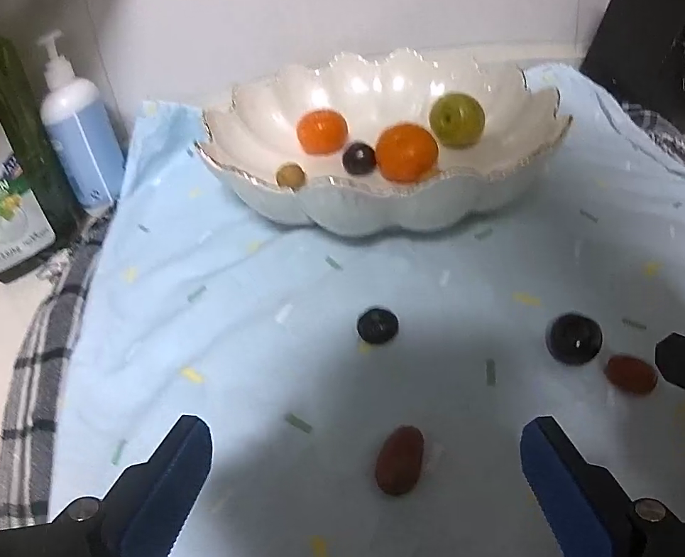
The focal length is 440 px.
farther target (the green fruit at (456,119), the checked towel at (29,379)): the green fruit
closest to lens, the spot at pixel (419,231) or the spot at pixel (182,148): the spot at pixel (419,231)
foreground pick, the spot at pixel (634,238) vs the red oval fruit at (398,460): the red oval fruit at (398,460)
